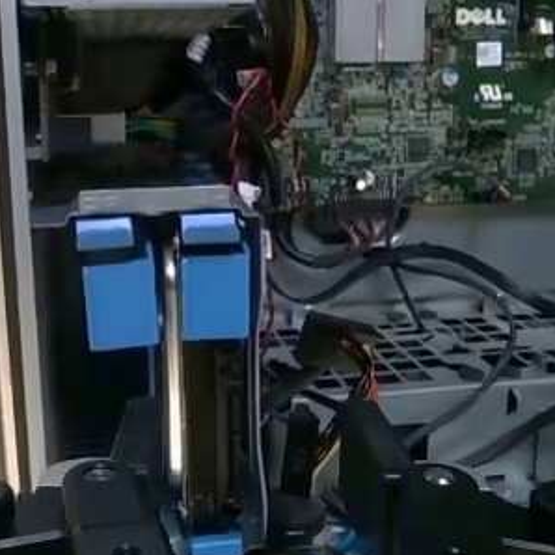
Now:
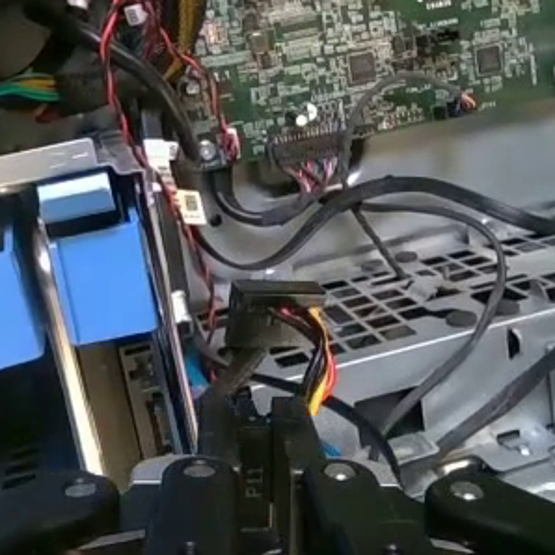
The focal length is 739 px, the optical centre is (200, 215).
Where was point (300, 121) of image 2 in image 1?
[360, 185]
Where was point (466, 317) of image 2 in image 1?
[475, 373]
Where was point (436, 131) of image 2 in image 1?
[470, 211]
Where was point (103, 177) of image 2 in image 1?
[231, 216]
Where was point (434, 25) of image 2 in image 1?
[485, 122]
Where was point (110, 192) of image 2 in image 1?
[235, 229]
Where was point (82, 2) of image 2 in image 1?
[198, 57]
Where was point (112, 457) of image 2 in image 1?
[195, 432]
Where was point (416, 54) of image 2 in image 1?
[465, 145]
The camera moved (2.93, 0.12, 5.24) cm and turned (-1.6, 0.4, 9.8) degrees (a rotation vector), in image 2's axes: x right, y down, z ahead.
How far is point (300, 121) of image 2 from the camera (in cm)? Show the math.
Match in image 1: (360, 185)
Lens distortion: small
Without the rotation = (360, 185) rotated by (1.6, -0.4, -9.8) degrees = (346, 138)
Disparity in x = 346 − 300 = 46 px
Pixels from centre = 346 − 200 = 146 px
Depth = (focal length × move right − pixels from centre × move ahead) ÷ disparity = (739 × 2.93 − 146 × 5.24) ÷ 46 = (2165.27 − 765.04) ÷ 46 = 1400.23 ÷ 46 = 30.4 cm
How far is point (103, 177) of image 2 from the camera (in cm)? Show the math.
Match in image 1: (231, 216)
Lens distortion: small
Without the rotation = (231, 216) rotated by (1.6, -0.4, -9.8) degrees = (224, 191)
Disparity in x = 224 − 103 = 121 px
Pixels from centre = 224 − 200 = 24 px
Depth = (focal length × move right − pixels from centre × move ahead) ÷ disparity = (739 × 2.93 − 24 × 5.24) ÷ 121 = (2165.27 − 125.76) ÷ 121 = 2039.51 ÷ 121 = 16.9 cm
